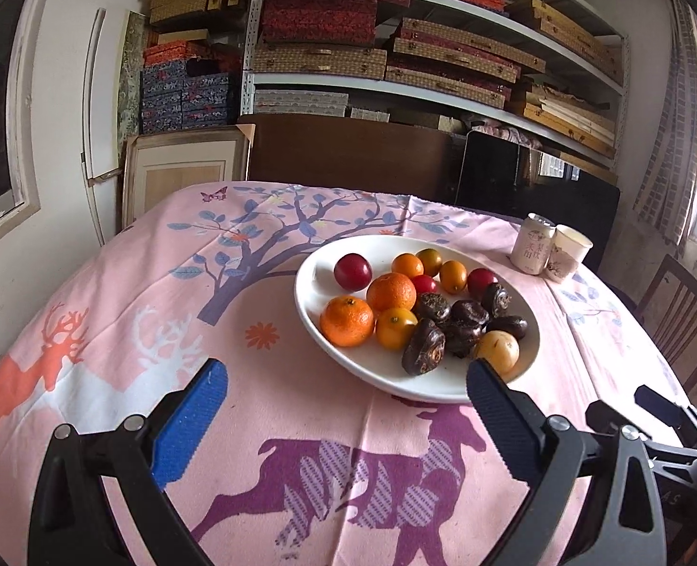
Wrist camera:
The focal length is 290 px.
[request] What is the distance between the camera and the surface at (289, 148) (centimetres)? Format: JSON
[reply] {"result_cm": 108.5}
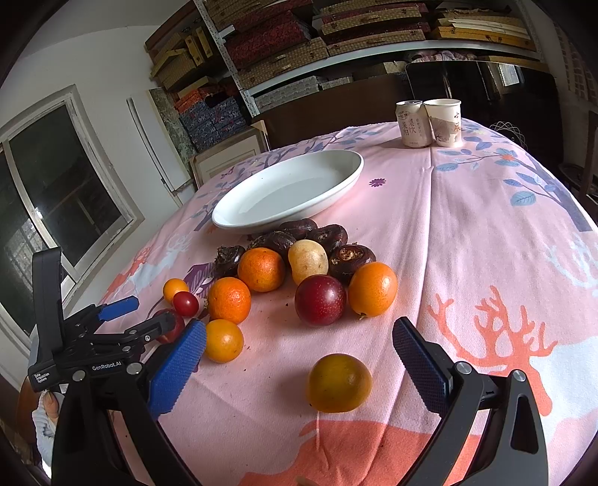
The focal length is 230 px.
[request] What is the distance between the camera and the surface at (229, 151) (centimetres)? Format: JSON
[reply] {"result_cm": 132.7}
